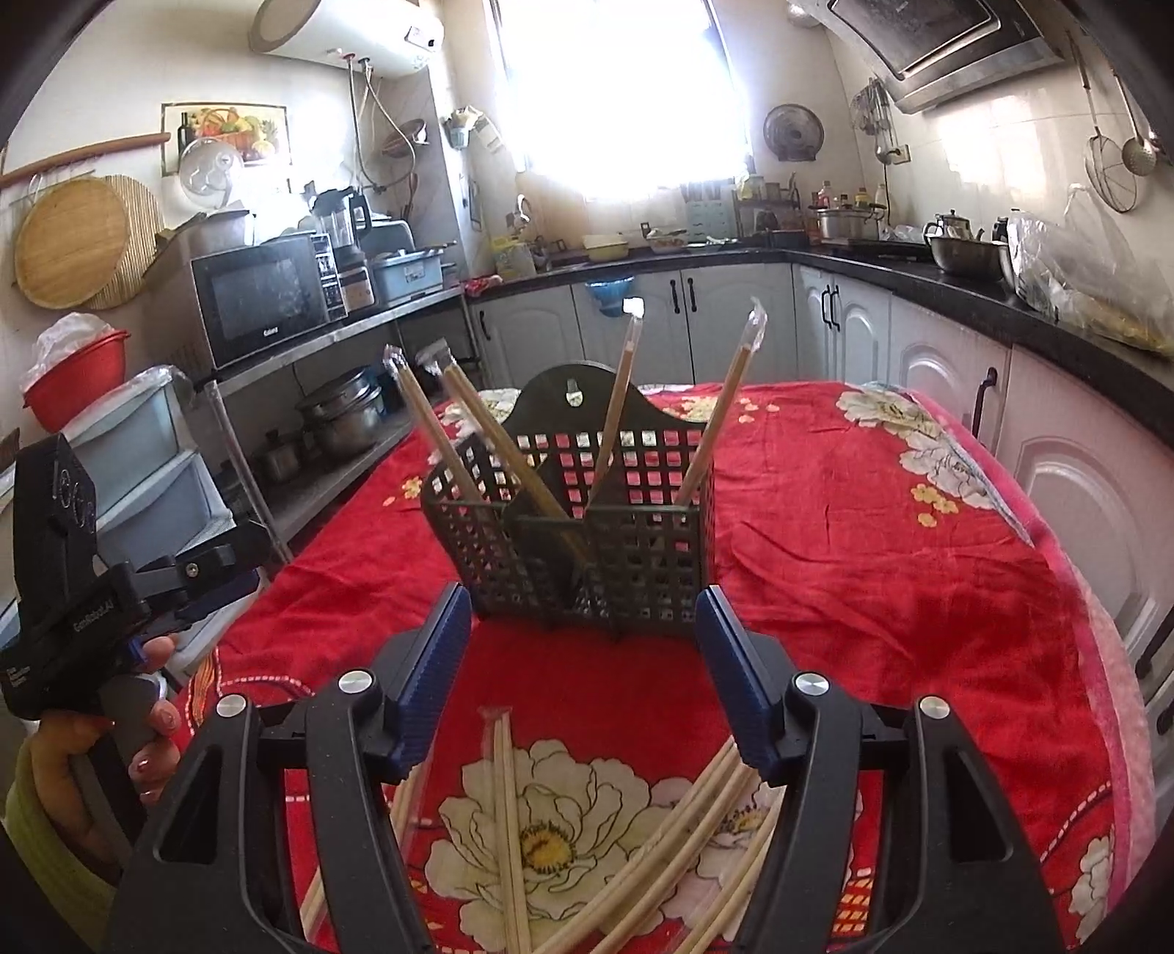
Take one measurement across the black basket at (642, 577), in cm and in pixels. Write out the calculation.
Real span ≈ 17.4 cm
Edges: (555, 623), (588, 364)
Apparent span = √((588 - 555)² + (623 - 364)²) = 261 px
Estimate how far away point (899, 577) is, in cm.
24.7
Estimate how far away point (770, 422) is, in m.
0.494
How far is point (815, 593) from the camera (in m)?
0.259
